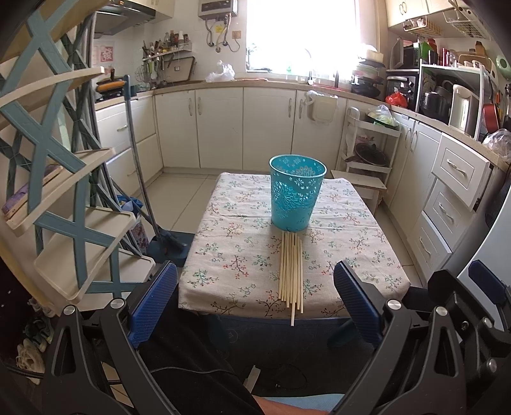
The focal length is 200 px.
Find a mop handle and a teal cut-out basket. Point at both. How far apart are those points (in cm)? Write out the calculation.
Mop handle: pixel (126, 77), depth ≈ 40.8 cm
Teal cut-out basket: pixel (306, 185), depth ≈ 40.6 cm
Difference in the image plane ≈ 61.3 cm
Depth difference = 40.8 − 40.6 = 0.2 cm
Total distance = √(difference in the image plane² + depth difference²) = √(61.3² + 0.2²) = 61.3 cm
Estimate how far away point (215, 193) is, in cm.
62.2
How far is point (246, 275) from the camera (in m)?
0.37
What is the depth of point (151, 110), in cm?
132.4
